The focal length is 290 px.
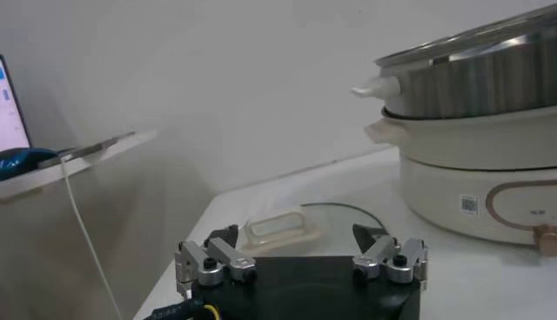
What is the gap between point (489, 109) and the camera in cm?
25.7

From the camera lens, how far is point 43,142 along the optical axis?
0.79 m

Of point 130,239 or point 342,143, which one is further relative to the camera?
point 130,239

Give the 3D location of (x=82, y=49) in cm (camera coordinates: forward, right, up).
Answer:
(70.7, -48.8, 28.7)

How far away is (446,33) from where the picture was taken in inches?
24.62

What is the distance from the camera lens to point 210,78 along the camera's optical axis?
0.70 meters

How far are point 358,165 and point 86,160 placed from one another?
1.724ft

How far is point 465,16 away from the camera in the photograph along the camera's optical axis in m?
0.61

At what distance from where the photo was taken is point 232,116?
0.72m

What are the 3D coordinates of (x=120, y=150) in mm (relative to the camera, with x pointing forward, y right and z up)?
(503, -278, 26)

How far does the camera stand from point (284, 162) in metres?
0.75

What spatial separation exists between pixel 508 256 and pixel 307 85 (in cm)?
51.4

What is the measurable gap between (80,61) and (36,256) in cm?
64.8

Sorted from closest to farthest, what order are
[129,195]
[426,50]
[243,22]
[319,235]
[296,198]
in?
[426,50] → [319,235] → [296,198] → [243,22] → [129,195]

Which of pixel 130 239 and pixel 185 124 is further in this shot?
pixel 130 239

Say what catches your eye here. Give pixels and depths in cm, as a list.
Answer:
- white handle (277, 229): 40.4 cm

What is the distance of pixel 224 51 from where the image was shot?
26.72 inches

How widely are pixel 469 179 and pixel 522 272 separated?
96mm
